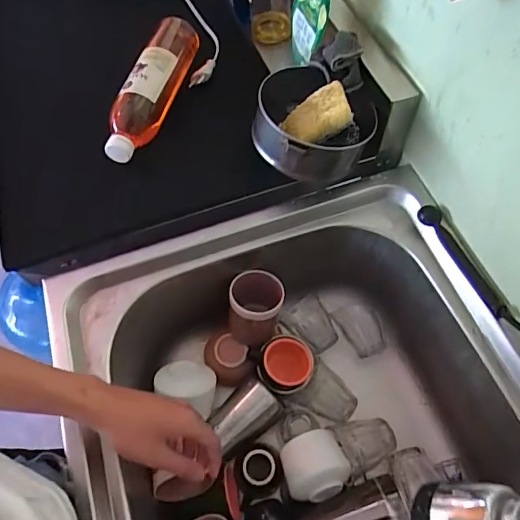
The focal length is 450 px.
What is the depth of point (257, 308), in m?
0.575
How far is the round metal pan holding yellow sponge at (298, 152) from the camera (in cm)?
55.1
